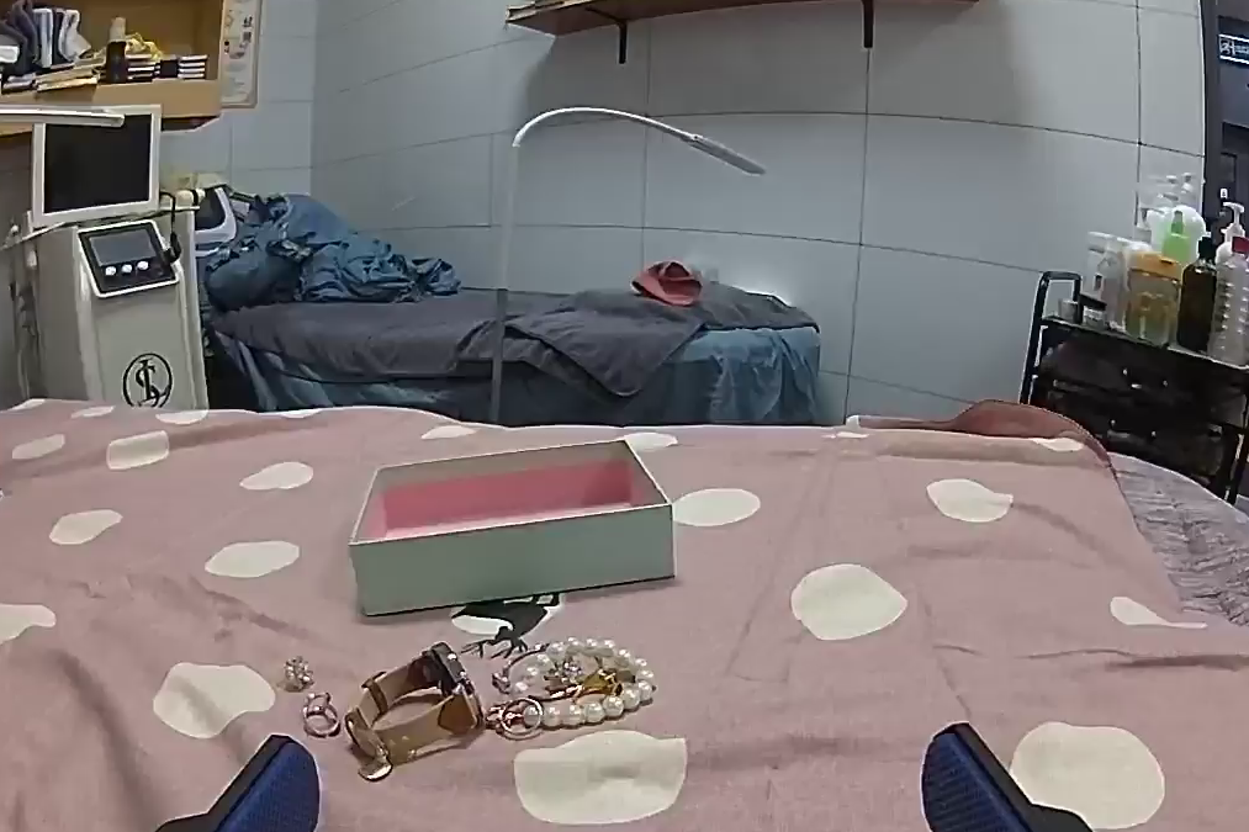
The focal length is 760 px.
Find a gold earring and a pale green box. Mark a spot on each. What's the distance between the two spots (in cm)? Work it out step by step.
Gold earring: at (301, 673), depth: about 36.6 cm
Pale green box: at (513, 529), depth: about 44.6 cm
Gap across the image: about 12.8 cm
Depth gap = 44.6 - 36.6 = 8.0 cm
Total distance = sqrt(gap across the image^2 + depth gap^2) = sqrt(12.8^2 + 8.0^2) = 15.1 cm
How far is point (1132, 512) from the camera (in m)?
0.534
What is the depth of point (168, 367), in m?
1.490
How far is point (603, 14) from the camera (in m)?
1.633
